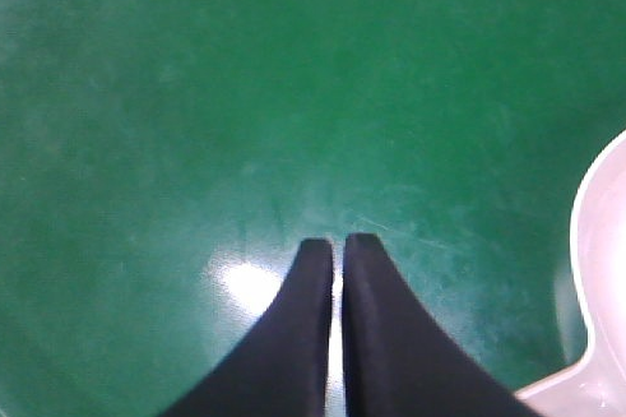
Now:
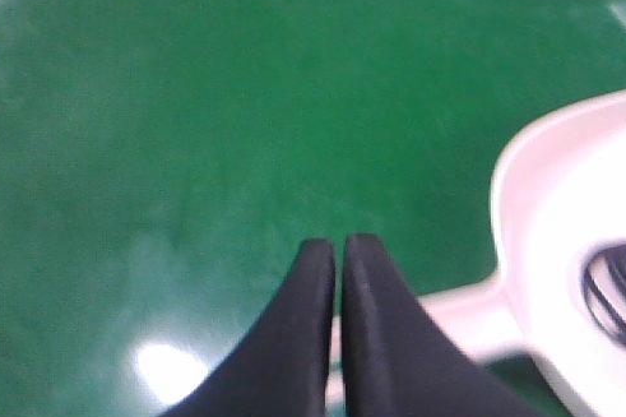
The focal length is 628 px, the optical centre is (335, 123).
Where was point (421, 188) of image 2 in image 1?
[486, 207]
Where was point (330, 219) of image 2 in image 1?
[393, 253]
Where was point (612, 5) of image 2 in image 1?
out of view
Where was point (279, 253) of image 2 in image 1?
hidden
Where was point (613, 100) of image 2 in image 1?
out of view
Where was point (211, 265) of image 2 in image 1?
hidden
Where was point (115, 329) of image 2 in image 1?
hidden
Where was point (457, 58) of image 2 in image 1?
[506, 41]
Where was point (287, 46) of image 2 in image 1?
[316, 48]
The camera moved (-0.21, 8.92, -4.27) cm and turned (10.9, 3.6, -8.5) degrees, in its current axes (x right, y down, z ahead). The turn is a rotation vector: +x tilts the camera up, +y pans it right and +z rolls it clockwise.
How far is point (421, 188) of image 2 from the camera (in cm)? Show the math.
Same point in image 1: (486, 207)
Lens distortion: small
Without the rotation = (486, 207) rotated by (-10.9, -3.6, 8.5) degrees = (428, 351)
Disparity in y = 351 - 188 = 163 px
Pixels from centre = 351 - 123 = 228 px
Depth = (focal length * move down - pixels from centre * move ahead) / disparity = (628 * 8.92 - 228 * (-4.27)) / 163 = (5601.76 - (-973.56)) / 163 = 6575.32 / 163 = 40.3 cm
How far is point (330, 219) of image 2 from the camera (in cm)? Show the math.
Same point in image 1: (393, 253)
Lens distortion: small
Without the rotation = (393, 253) rotated by (-10.9, -3.6, 8.5) degrees = (326, 388)
Disparity in y = 388 - 219 = 169 px
Pixels from centre = 388 - 123 = 265 px
Depth = (focal length * move down - pixels from centre * move ahead) / disparity = (628 * 8.92 - 265 * (-4.27)) / 169 = (5601.76 - (-1131.55)) / 169 = 6733.31 / 169 = 39.8 cm
